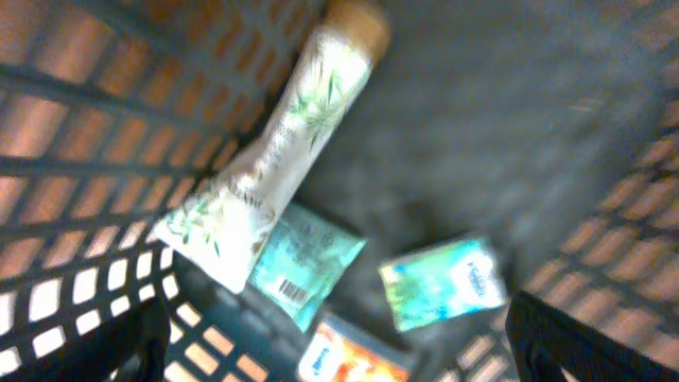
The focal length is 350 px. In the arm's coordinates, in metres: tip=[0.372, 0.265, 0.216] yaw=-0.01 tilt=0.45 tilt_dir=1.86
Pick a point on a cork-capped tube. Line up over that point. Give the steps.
Cork-capped tube: at (357, 19)
Spot straight below the gripper: (372, 228)
Offset right in the image ~ -0.011 m
Offset up in the image ~ 0.154 m
Image right, in the arm's axes = (cos(yaw), sin(yaw)) = (cos(-0.01), sin(-0.01)) = (1.000, -0.010)
Image up, in the arm's axes = (-sin(yaw), cos(yaw)) = (0.010, 1.000)
Move = offset right * image right + offset up * image up = -0.011 * (1.000, -0.010) + 0.154 * (0.010, 1.000) = (-0.009, 0.154) m
Goal = tip + move = (0.372, 0.265) + (-0.009, 0.154) = (0.363, 0.419) m
Distance to move = sqrt((-0.009)**2 + 0.154**2) = 0.154 m
Lined up before the move (within 0.02 m)? 0.154 >= 0.02, so no
